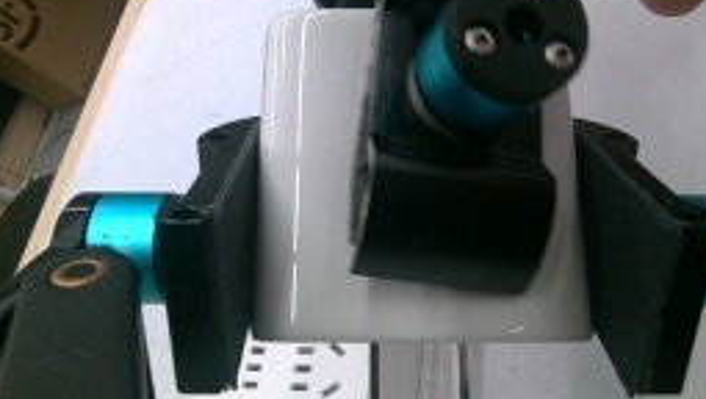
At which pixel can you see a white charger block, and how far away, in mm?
[317, 187], 87 mm

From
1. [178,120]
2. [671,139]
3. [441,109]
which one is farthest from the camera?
[178,120]

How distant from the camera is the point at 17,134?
299.2cm

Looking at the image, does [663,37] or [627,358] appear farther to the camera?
[663,37]

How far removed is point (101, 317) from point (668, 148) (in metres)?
0.19

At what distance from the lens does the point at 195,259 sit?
7.4cm

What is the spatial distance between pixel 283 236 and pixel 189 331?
0.02 metres

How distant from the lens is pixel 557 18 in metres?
0.08

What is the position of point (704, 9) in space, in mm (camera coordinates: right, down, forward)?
(130, -70, 215)

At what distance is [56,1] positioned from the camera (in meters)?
3.01

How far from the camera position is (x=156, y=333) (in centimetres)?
31.5

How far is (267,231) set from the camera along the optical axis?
0.287 feet

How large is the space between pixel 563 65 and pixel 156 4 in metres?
0.59

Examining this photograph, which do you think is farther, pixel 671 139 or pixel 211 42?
pixel 211 42

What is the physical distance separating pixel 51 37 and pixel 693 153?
3325 mm

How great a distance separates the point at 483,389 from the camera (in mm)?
201

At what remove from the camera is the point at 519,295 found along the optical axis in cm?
8.6

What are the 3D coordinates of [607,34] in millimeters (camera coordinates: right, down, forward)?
(103, -66, 236)
